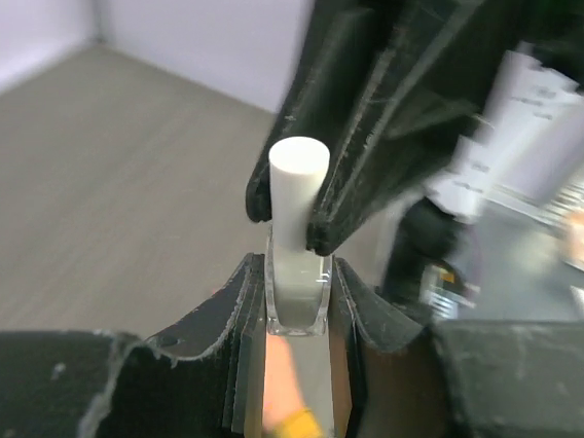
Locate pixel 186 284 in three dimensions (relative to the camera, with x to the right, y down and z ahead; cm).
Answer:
(-13.6, 8.4, 52.6)

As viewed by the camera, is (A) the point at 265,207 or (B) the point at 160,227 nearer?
(A) the point at 265,207

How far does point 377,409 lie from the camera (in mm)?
58

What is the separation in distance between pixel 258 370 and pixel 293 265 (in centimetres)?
3.1

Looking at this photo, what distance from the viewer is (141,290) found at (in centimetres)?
50.8

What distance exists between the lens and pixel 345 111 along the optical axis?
0.418ft

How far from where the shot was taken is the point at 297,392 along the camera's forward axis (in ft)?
1.436

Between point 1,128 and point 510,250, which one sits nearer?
point 1,128

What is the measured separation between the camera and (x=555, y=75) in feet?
1.309

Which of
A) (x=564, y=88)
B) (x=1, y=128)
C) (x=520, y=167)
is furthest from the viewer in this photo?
(x=520, y=167)

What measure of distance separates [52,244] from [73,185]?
10.4 centimetres

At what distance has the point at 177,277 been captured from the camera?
53.0 cm

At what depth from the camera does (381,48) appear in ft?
0.410

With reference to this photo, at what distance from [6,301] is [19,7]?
528 millimetres

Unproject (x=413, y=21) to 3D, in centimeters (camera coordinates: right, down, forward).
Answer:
(3.3, -5.4, 10.8)

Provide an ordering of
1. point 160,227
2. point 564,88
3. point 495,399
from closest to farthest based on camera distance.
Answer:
point 495,399, point 564,88, point 160,227

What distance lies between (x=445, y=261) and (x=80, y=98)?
0.667 meters

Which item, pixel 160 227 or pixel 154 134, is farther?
pixel 154 134

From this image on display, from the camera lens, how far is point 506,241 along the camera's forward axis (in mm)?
714

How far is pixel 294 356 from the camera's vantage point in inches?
19.51

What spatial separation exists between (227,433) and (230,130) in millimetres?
713

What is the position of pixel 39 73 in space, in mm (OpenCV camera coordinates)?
(-455, -263, 734)

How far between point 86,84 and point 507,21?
78.5 centimetres
